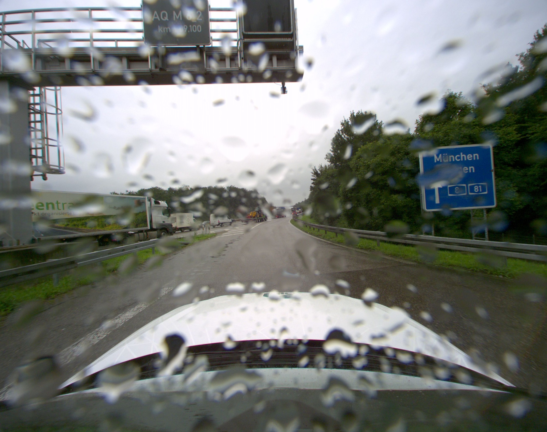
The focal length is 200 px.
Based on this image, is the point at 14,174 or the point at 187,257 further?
the point at 187,257

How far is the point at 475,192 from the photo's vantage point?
7297 mm

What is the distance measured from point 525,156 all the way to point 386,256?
62.4 feet

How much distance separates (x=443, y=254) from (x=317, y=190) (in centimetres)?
3150

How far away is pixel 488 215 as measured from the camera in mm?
11035

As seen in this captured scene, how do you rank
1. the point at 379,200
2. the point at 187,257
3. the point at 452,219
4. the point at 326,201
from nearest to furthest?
the point at 187,257 < the point at 452,219 < the point at 379,200 < the point at 326,201

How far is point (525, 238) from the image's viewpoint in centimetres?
1790

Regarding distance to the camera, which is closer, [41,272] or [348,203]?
[41,272]

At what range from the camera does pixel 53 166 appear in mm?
6766

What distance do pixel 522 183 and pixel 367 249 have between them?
16308 mm

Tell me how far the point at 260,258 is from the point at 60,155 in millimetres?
7740

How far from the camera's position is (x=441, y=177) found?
7.34 meters

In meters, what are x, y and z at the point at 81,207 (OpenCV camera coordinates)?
(-12.67, -0.50, 13.24)

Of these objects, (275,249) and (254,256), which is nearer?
(254,256)

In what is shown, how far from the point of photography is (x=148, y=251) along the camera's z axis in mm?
10628

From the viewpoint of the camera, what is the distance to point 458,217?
10.6 metres

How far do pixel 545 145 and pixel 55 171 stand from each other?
29213mm

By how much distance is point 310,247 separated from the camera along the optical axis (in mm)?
9451

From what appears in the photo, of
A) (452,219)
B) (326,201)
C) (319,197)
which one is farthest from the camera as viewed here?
(319,197)

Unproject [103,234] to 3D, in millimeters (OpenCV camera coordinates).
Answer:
(-12083, 1357, 14222)

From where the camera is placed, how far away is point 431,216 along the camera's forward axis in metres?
11.5

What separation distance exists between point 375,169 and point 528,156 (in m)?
14.2

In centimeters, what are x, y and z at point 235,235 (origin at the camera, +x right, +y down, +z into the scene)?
(-368, 175, 1795)
